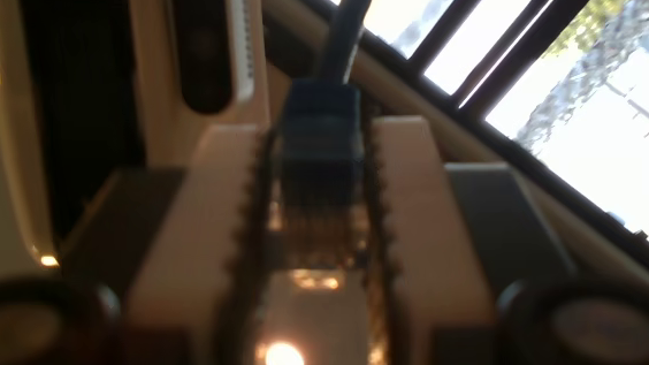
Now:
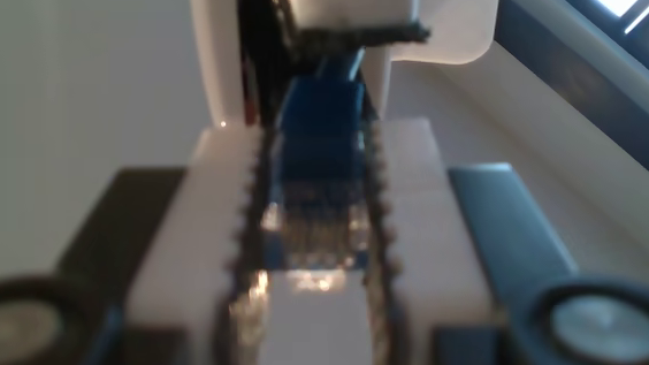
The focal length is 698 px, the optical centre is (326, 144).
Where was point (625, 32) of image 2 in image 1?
[457, 108]
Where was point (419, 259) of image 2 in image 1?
moved
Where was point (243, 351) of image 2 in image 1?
on the gripper
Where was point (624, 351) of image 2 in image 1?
on the gripper
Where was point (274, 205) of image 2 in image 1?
moved
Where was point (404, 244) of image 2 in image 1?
moved
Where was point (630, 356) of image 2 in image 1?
on the gripper
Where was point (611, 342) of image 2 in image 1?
on the gripper
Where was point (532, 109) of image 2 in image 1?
hidden
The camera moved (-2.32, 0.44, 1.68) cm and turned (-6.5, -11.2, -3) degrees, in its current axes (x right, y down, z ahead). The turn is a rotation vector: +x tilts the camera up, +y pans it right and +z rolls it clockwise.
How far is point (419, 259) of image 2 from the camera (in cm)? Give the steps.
Same point in image 1: it moved, so can't triangulate
Depth ≈ 8.4 cm
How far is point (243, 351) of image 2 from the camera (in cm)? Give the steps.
Same point in image 1: it moves with the camera, so can't triangulate
Depth ≈ 7.5 cm
